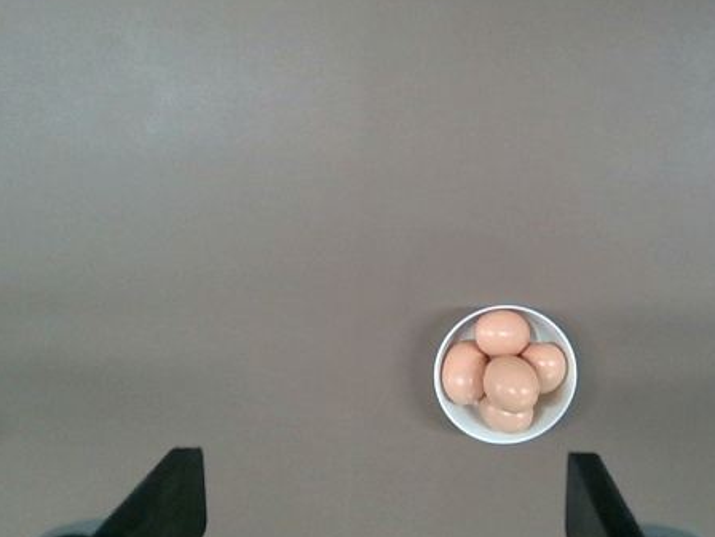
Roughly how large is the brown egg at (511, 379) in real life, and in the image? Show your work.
Physical span ≈ 4.4 cm
Endpoints: (511, 357), (511, 411)
Span in the image = 411 − 357 = 54 px
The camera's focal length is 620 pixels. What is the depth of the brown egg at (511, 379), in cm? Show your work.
Depth = focal length × physical span / span in the image = 620 × 4.4 / 54 = 50.5 cm
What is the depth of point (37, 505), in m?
0.58
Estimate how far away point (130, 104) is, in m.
0.54
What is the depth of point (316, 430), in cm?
56.9
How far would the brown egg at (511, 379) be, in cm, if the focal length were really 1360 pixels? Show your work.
Depth = focal length × physical span / span in the image = 1360 × 4.4 / 54 = 110.8 cm
